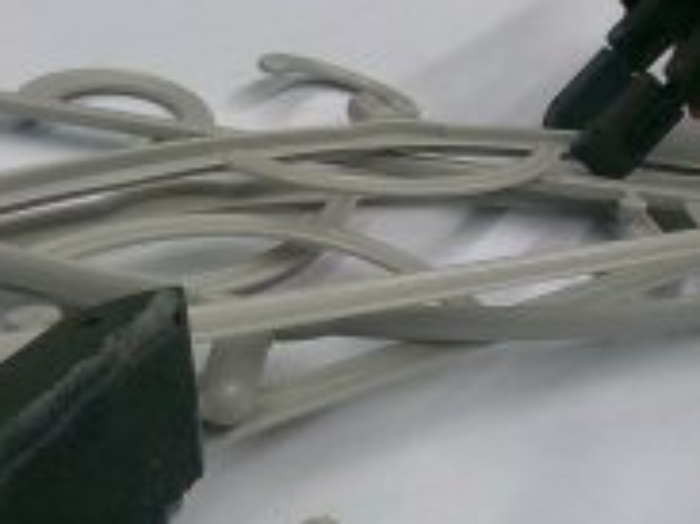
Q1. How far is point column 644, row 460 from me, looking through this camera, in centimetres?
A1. I'd say 22.8 centimetres.

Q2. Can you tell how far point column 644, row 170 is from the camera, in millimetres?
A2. 313 millimetres.

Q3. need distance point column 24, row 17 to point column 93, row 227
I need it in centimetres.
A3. I'd say 15.3 centimetres.

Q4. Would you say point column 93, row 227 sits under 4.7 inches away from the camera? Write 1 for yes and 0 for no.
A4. 0

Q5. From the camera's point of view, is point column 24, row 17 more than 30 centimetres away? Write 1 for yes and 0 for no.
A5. 1

